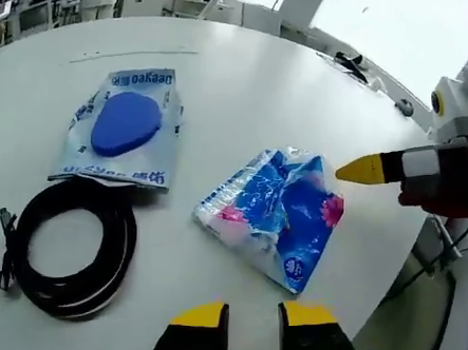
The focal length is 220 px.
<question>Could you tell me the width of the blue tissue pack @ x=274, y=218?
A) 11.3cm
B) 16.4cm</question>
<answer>A</answer>
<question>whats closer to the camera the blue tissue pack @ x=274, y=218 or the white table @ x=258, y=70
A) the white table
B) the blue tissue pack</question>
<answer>B</answer>
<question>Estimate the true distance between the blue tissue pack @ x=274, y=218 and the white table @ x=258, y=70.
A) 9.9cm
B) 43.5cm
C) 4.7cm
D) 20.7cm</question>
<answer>B</answer>
